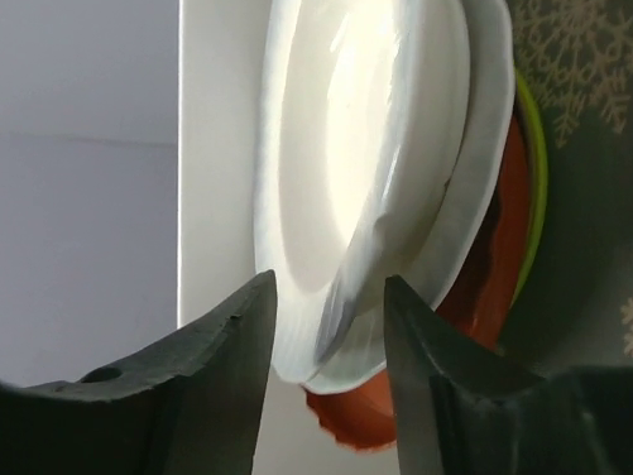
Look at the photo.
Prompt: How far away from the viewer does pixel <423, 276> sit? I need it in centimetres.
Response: Close to 14 cm.

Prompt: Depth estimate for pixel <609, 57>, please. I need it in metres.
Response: Around 0.15 m.

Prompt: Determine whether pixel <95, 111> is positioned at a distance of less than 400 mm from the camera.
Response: No

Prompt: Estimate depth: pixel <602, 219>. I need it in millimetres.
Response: I'd estimate 155 mm.

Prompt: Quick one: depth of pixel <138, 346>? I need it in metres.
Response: I'd estimate 0.79 m.

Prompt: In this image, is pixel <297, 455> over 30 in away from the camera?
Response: No

